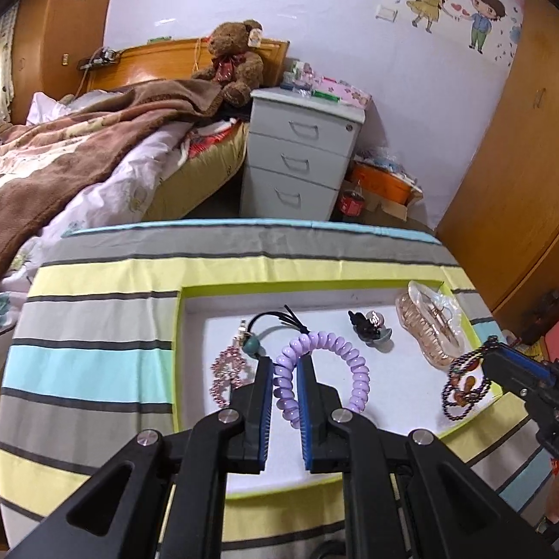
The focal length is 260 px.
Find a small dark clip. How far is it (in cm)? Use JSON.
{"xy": [367, 326], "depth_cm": 22.0}
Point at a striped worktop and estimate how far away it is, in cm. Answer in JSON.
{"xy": [93, 366], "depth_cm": 16.4}
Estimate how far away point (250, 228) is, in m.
0.300
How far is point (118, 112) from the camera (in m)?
0.638
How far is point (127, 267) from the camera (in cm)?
23.1
